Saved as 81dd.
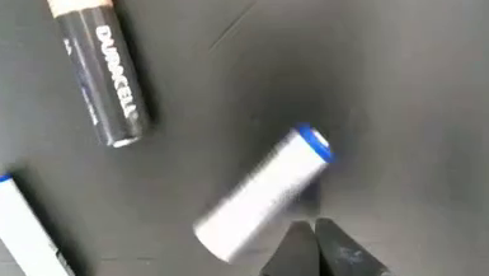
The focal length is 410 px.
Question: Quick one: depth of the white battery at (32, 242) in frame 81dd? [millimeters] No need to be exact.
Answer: 116 millimetres

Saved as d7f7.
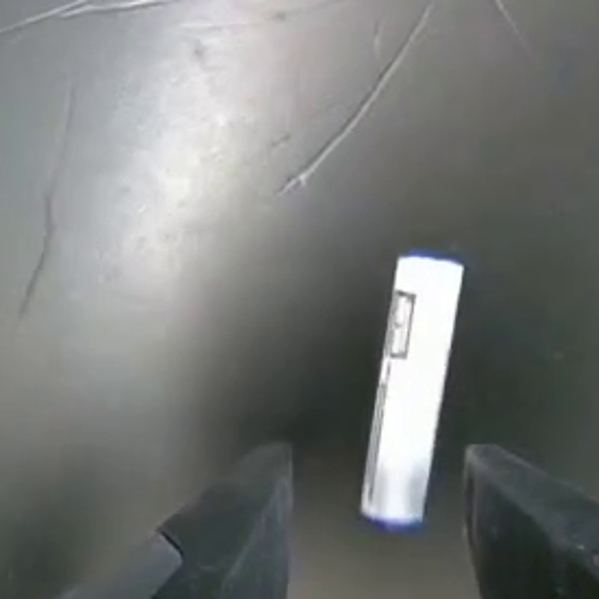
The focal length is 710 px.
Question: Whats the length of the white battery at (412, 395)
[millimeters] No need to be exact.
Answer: 48 millimetres

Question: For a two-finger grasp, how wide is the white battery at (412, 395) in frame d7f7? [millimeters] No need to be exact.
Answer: 11 millimetres

